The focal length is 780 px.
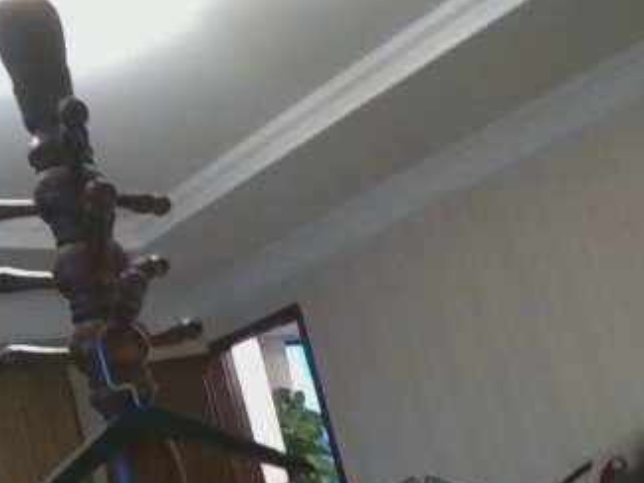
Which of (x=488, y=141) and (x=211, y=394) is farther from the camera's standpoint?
(x=211, y=394)

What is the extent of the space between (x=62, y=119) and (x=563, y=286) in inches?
128.48

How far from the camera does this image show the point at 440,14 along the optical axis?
118.60 inches

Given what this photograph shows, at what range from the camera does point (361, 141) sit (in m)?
3.69

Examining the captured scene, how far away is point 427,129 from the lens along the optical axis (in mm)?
3772

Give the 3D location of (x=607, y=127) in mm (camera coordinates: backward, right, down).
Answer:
(-3614, 1338, -533)

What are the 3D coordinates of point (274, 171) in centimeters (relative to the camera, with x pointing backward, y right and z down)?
(-376.7, -22.0, -32.4)

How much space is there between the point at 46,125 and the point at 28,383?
4.54 meters

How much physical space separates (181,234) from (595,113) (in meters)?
2.22

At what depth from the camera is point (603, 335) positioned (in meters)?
3.59

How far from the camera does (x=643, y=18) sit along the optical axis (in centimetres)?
321.2

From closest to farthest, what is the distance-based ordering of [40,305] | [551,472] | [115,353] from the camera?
[115,353]
[551,472]
[40,305]

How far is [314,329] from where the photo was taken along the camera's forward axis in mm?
4859

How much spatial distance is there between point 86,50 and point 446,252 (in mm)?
2219

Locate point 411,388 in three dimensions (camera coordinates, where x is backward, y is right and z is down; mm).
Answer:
(-4344, 507, 844)

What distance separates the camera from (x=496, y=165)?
4018mm

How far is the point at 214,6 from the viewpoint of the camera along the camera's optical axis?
8.590ft

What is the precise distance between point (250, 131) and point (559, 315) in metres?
1.72

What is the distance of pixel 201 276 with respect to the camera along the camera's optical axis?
523.0cm

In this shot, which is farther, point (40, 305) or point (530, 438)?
point (40, 305)

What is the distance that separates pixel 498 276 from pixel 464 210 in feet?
1.32

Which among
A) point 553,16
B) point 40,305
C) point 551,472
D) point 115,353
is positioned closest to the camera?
point 115,353

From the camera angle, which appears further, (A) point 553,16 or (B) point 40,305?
(B) point 40,305
